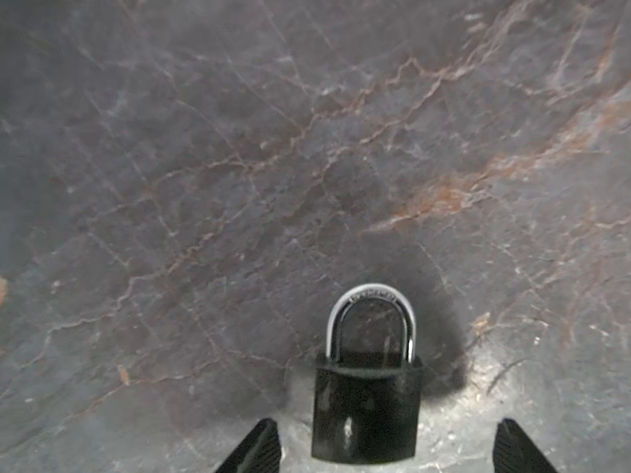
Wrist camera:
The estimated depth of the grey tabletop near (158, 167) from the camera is 10.5 centimetres.
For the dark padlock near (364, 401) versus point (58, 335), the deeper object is point (58, 335).
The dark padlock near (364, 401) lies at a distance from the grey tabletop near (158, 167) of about 8.4 centimetres.
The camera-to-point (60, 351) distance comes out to 11.6 centimetres.
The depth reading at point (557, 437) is 10.1 centimetres.
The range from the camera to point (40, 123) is 10.7 centimetres.
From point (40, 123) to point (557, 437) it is 18.1 centimetres.
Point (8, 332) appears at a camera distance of 11.7 centimetres.
